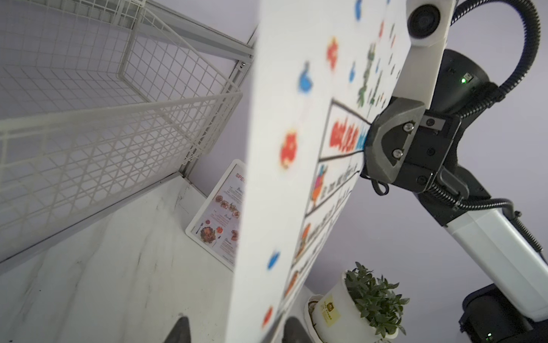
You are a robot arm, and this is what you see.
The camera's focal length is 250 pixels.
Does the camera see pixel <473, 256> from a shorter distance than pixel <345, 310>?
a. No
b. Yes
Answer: b
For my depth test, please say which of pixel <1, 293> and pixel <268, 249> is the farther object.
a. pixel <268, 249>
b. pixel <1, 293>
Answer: b
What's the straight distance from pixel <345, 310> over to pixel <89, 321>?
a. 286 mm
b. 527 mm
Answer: b
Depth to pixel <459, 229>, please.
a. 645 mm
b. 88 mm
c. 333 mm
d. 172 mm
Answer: c
